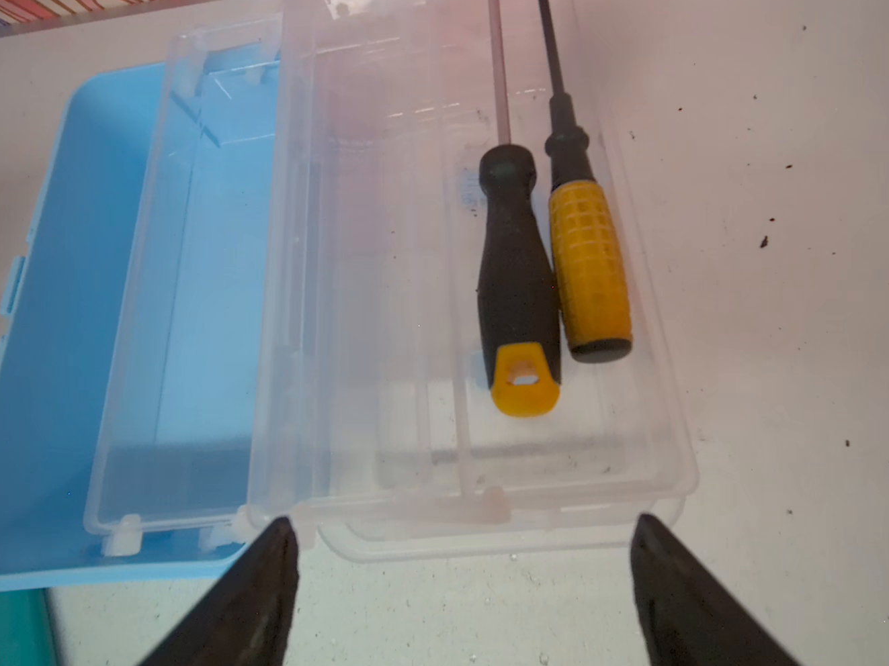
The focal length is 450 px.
Lateral offset direction of the yellow cap relative to the TCP: left or right? The lateral correction needed for the yellow cap is to the right.
If we only count the gripper's forward direction, how far is the yellow cap from the fingertips? The gripper's remaining advance to be level with the yellow cap is 4.2 cm.
